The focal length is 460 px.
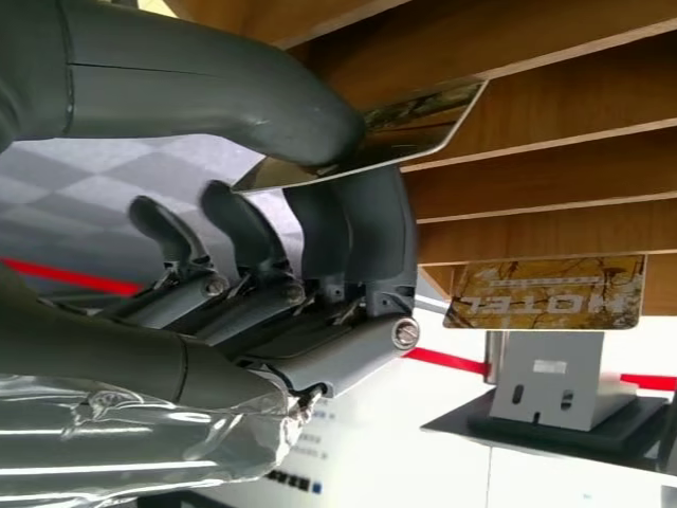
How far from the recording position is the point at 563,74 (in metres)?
0.141

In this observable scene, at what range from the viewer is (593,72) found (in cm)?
13.6

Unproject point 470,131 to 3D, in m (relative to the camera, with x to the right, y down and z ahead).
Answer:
(0.043, -0.039, 0.147)

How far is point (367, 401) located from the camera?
1942mm

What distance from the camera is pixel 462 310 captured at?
6.76 inches

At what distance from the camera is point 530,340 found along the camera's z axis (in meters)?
1.194

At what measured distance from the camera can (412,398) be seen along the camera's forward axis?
1.946 m

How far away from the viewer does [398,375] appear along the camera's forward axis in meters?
1.946

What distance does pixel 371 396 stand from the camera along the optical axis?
1943 mm

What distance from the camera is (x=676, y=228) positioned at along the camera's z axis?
0.161 m
